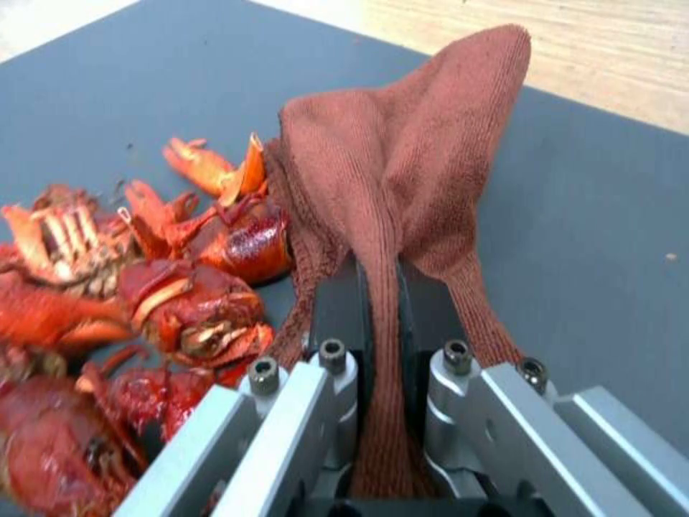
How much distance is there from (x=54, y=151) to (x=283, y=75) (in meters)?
0.15

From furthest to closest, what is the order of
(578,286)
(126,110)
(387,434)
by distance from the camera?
(126,110), (578,286), (387,434)

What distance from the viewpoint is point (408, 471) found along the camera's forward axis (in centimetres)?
9.4

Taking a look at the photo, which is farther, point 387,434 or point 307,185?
point 307,185

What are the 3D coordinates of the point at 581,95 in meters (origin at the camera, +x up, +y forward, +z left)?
(0.068, 0.194, -0.133)

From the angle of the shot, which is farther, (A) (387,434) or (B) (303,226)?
(B) (303,226)

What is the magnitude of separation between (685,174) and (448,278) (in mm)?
118

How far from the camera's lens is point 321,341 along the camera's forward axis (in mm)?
89

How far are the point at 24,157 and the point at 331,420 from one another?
253 mm

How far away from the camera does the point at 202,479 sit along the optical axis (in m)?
0.06

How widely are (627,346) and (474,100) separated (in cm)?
8.3

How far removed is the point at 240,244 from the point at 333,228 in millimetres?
38

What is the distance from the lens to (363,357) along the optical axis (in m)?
0.09

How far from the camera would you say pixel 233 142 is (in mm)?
201

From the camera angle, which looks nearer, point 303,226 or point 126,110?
point 303,226

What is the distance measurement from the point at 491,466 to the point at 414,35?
0.24 metres

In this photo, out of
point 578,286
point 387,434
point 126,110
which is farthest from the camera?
point 126,110

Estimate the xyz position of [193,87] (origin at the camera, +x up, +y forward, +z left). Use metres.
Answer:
(0.090, 0.244, 0.106)

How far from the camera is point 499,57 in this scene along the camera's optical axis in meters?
0.14

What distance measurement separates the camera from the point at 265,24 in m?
0.30

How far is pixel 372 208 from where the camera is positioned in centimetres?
12.4

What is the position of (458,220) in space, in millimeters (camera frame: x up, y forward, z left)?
(11, 132, -43)

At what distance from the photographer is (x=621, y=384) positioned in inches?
4.19
